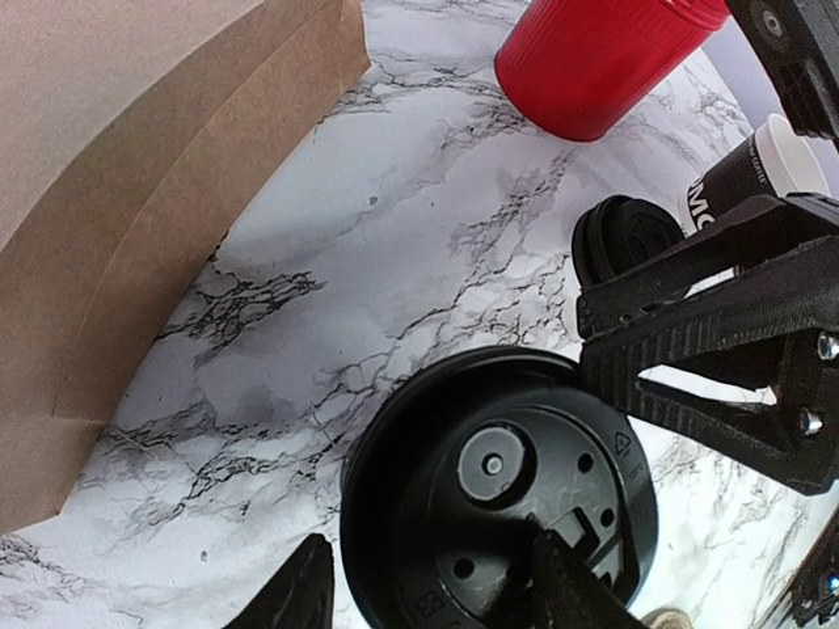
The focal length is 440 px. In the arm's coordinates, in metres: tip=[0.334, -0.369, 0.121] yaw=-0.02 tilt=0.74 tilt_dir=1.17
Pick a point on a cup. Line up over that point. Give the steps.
Cup: at (776, 163)
Where the gripper would land: (431, 553)
Gap right in the picture: about 0.242 m
Gap up in the picture: about 0.180 m
Picture right, in the arm's axes = (cos(yaw), sin(yaw)) = (cos(-0.02), sin(-0.02)) = (1.000, -0.020)
Picture up, in the arm's axes = (-sin(yaw), cos(yaw)) = (0.020, 1.000)
Move = gap right * picture right + gap up * picture up = 0.242 * (1.000, -0.020) + 0.180 * (0.020, 1.000) = (0.246, 0.175) m
New position = tip + move = (0.334, -0.369) + (0.246, 0.175) = (0.580, -0.194) m
Length of the move = sqrt(0.246^2 + 0.175^2) = 0.302 m
Lined up before moving (within 0.02 m)? 0.302 >= 0.02, so no
